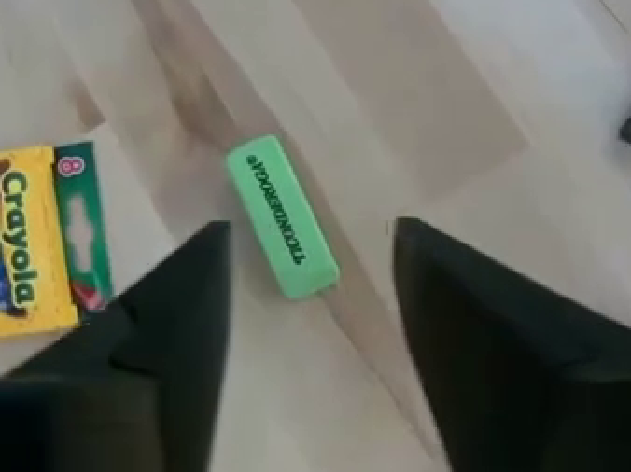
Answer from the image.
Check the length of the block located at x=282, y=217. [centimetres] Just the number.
6.1

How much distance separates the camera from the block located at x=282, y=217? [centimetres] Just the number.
22.0

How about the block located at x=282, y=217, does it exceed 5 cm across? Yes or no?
no

